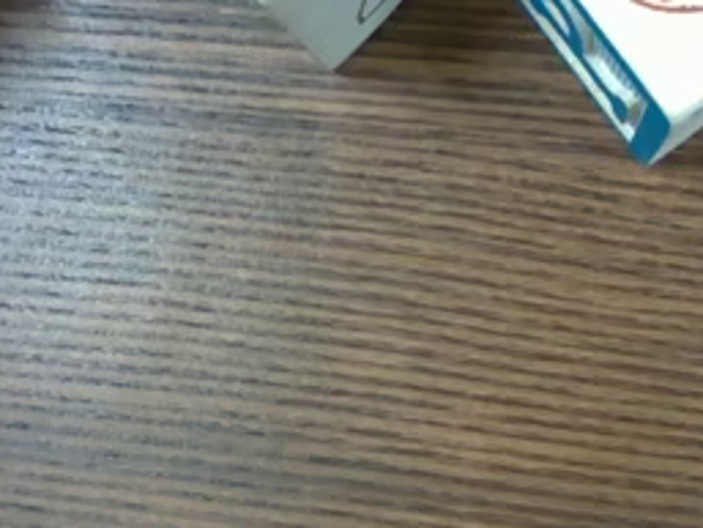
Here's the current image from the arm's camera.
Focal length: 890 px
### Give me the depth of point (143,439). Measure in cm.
The camera is 12.5 cm from point (143,439).

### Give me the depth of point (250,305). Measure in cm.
The camera is 12.2 cm from point (250,305).

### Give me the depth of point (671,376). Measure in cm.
The camera is 10.9 cm from point (671,376).

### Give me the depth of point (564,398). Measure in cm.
The camera is 11.2 cm from point (564,398).

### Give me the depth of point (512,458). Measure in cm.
The camera is 11.3 cm from point (512,458).

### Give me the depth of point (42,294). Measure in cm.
The camera is 12.9 cm from point (42,294).

